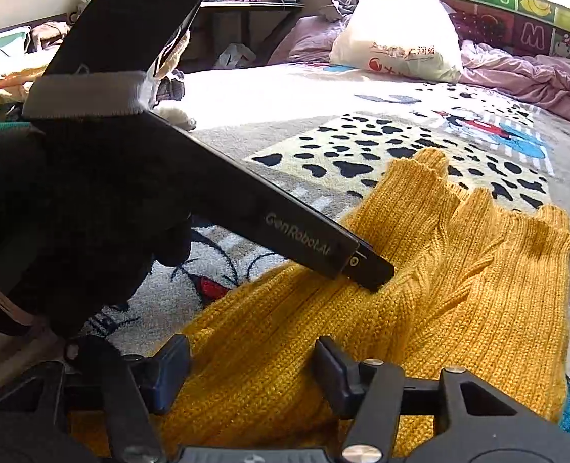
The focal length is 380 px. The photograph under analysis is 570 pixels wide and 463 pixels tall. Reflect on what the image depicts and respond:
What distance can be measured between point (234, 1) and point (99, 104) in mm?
1576

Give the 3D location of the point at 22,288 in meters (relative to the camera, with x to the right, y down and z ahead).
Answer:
(-0.112, 0.023, 0.132)

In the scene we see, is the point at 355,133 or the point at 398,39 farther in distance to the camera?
the point at 398,39

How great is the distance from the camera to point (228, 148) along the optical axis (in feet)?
1.301

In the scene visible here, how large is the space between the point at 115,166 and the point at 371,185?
0.833 feet

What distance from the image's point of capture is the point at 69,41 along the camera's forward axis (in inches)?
3.87

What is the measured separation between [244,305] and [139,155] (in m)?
0.078

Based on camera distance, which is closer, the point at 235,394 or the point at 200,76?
the point at 235,394

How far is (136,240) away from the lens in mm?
131

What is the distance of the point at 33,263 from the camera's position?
12.7cm

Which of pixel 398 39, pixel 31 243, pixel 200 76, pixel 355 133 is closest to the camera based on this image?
pixel 31 243

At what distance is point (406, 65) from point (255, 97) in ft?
1.651

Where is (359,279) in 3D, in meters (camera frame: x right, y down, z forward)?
(0.034, 0.022, 0.169)

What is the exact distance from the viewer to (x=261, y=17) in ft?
5.904

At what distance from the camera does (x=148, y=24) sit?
10.5 centimetres

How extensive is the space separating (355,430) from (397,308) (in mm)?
100

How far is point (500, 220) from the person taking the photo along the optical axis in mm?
252

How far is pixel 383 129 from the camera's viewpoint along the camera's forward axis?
19.24 inches

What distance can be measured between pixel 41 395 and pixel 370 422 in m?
0.070

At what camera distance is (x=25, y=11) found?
1.092m

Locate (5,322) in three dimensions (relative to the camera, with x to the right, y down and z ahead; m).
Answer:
(-0.131, 0.041, 0.138)

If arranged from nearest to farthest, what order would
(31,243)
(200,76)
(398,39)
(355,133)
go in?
(31,243) → (355,133) → (200,76) → (398,39)

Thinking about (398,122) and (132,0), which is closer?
(132,0)
